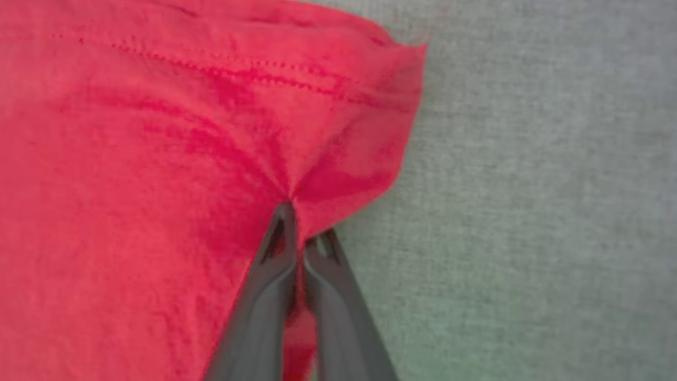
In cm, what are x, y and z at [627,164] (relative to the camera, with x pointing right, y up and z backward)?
(8.8, 0.8, -11.4)

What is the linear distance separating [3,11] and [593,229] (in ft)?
0.710

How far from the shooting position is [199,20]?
112mm

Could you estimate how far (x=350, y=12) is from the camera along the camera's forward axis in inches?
4.47

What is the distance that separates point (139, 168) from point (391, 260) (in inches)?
3.50

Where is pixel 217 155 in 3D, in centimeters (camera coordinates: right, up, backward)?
(-4.0, 1.2, -11.0)

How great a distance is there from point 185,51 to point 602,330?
0.161 meters

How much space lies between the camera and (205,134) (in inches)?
4.33

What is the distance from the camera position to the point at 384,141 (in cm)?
11.1

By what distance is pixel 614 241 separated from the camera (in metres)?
0.113

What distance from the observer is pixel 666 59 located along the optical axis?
4.53 inches

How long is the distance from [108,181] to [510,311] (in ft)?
0.452

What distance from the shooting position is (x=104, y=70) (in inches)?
4.29

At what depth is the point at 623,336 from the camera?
0.374 feet

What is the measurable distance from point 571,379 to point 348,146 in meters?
0.102

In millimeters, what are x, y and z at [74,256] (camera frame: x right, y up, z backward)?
(-92, -23, -109)

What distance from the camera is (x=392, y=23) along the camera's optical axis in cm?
11.4

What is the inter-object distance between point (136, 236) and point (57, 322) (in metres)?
0.044
